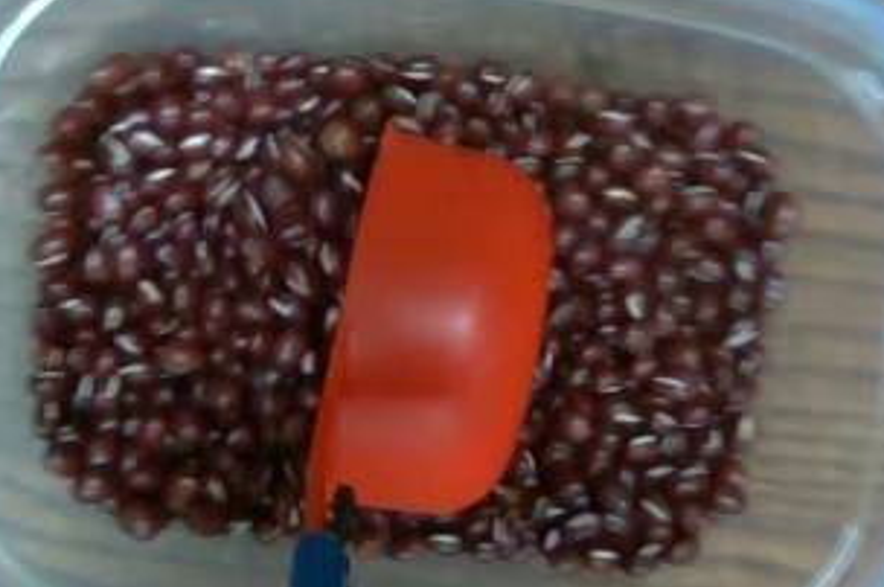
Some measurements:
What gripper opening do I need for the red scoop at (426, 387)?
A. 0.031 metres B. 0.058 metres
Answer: A
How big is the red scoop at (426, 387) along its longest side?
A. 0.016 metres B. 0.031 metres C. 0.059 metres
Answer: C
